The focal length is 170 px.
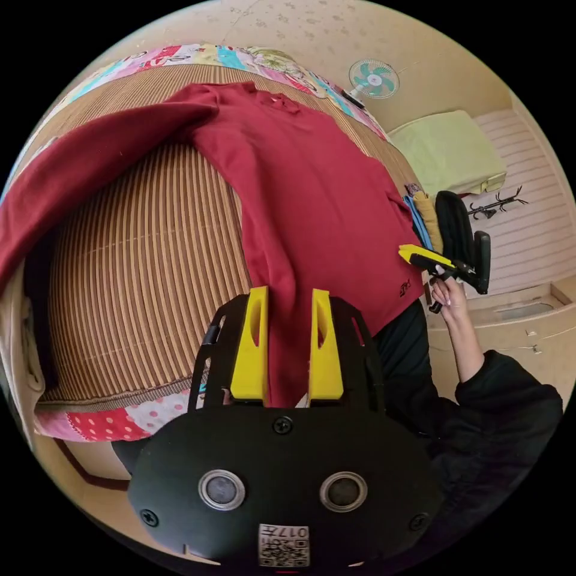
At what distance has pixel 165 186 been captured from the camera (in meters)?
0.154

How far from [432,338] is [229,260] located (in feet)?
6.659

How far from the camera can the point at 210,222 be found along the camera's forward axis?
182 mm

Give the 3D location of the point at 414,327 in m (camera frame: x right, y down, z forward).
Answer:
(0.449, 0.118, 0.511)

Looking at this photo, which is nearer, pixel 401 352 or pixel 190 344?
pixel 190 344

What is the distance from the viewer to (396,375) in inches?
17.78

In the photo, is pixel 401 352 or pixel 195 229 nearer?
pixel 195 229

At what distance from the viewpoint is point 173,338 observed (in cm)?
14.5

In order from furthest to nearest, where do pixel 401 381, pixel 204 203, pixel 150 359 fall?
pixel 401 381
pixel 204 203
pixel 150 359

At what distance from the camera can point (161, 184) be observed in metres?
0.151

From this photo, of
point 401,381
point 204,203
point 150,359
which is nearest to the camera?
point 150,359

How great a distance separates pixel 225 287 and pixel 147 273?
0.089m

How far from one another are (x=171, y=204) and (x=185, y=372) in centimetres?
19.3

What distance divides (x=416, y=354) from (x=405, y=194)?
0.739 m

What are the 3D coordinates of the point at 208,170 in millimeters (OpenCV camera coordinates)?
(-118, -178, 187)

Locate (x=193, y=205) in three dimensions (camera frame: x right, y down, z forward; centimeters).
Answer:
(-12.1, -11.1, 17.3)

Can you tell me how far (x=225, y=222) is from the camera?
0.192 m

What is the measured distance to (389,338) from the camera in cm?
54.1

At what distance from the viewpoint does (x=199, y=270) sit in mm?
169

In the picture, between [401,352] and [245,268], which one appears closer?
[245,268]

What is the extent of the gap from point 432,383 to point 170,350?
0.687 m

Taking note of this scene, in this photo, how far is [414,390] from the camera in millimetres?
368

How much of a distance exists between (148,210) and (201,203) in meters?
0.069
